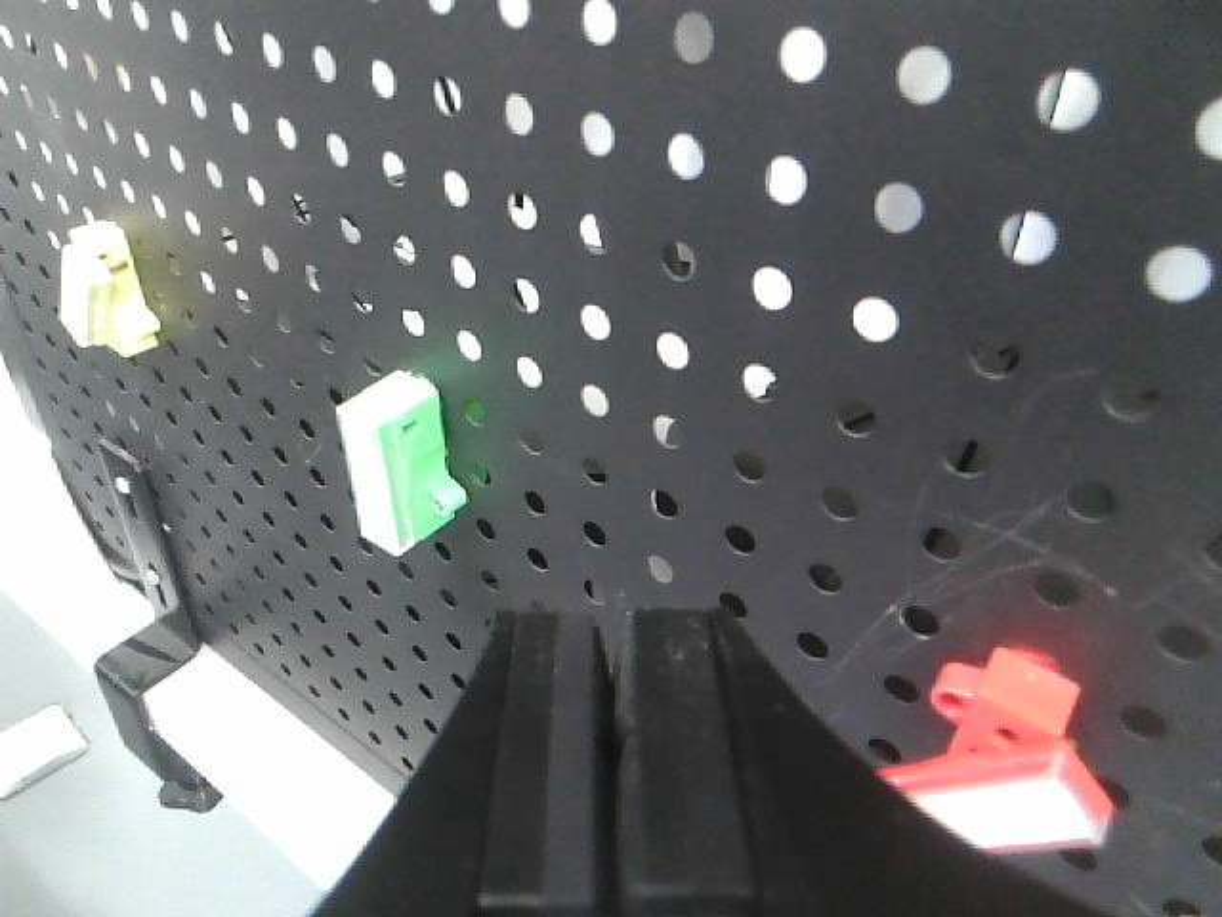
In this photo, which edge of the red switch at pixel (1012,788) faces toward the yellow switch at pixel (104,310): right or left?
Left.
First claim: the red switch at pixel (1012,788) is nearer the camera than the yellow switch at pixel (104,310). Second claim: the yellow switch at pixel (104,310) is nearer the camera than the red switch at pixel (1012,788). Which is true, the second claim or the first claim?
The first claim.
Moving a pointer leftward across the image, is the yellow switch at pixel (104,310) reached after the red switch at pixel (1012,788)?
Yes.
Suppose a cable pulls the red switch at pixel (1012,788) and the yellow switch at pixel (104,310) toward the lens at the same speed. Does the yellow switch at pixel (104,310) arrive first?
No.
